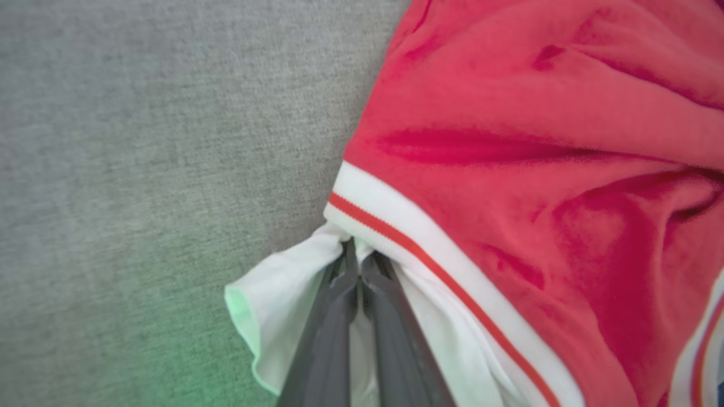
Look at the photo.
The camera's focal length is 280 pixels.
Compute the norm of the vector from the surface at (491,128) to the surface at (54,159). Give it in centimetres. 13.6
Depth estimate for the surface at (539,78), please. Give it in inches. 4.0
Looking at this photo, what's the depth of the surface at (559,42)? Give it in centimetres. 11.0
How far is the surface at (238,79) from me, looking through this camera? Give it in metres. 0.087
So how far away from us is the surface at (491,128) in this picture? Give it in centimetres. 9.5
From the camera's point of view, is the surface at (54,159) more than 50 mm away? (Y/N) Y.
